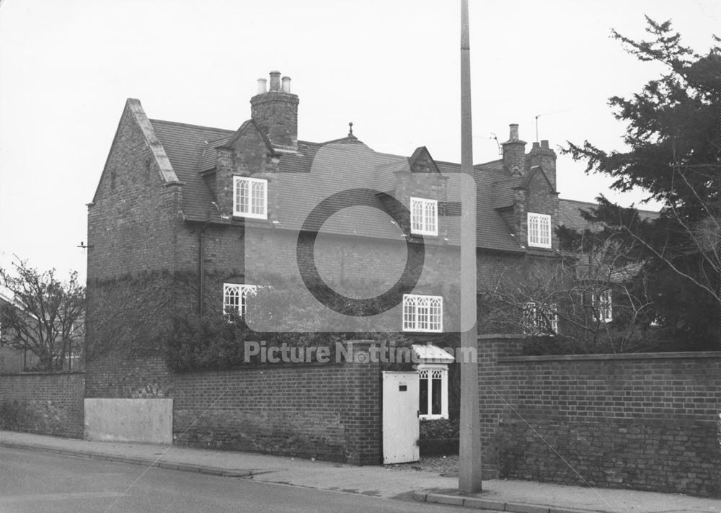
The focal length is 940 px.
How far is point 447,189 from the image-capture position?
34.3 metres

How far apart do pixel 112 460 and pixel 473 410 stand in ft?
37.3

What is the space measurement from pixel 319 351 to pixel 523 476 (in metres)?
7.08

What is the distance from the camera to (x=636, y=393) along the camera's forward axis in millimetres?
14289

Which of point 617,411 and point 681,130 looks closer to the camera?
point 617,411

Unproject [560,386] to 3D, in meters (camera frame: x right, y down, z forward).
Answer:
(3.29, 2.14, 15.43)

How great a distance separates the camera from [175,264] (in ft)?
91.0

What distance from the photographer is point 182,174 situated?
29969 mm

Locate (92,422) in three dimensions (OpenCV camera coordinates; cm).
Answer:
(-850, 527, 2980)

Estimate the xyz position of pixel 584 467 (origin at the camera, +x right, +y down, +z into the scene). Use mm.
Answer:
(3552, 3346, 14906)

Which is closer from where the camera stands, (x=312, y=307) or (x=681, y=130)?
(x=681, y=130)

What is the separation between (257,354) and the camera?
23.1 meters

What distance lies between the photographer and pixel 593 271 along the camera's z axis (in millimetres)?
22531

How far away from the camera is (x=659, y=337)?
65.7 feet

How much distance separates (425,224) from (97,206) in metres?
11.4

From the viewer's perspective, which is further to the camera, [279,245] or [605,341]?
[279,245]

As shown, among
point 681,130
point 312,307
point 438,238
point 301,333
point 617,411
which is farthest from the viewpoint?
point 438,238

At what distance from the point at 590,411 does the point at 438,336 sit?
16876mm

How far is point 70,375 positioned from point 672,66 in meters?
21.2

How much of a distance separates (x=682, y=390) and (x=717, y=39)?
951cm

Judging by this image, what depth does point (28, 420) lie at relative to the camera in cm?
3288

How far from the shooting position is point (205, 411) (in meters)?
24.3

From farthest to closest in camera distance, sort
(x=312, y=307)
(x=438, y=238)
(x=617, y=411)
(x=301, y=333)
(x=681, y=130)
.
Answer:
(x=438, y=238)
(x=312, y=307)
(x=301, y=333)
(x=681, y=130)
(x=617, y=411)
